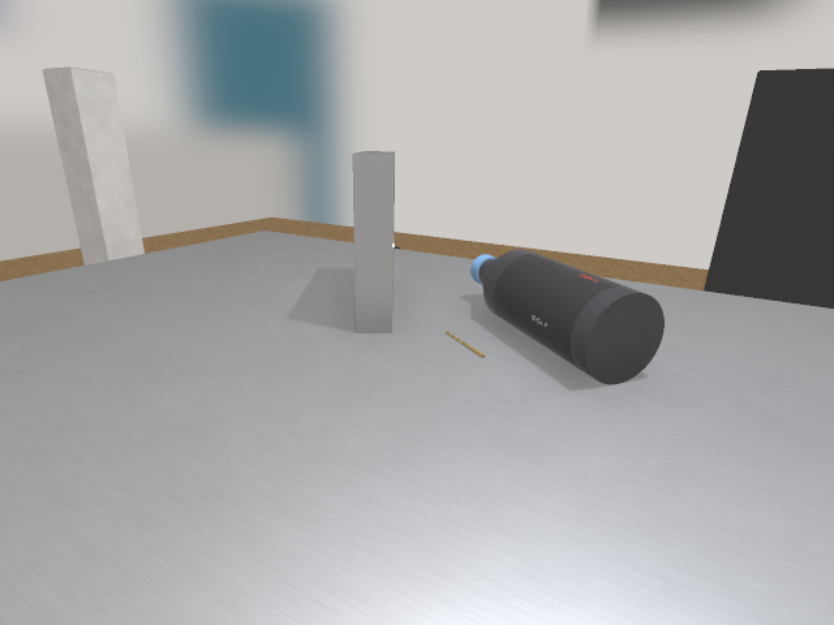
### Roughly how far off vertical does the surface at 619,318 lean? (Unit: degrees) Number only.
0

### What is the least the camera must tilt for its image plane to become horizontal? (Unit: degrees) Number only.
70

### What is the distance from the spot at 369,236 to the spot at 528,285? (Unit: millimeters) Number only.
127

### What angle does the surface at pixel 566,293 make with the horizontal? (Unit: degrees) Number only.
45

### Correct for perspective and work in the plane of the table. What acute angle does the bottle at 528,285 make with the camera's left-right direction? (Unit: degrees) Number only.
69

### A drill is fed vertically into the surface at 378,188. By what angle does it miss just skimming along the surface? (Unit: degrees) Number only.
0

